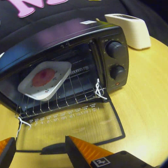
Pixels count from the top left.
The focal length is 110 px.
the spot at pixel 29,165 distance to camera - 16.6 cm
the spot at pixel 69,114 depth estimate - 27.6 cm
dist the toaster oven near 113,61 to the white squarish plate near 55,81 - 15.2 cm
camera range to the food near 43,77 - 28.7 cm
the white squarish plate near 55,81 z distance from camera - 26.1 cm
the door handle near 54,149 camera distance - 20.4 cm
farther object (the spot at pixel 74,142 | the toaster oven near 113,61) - The toaster oven near 113,61
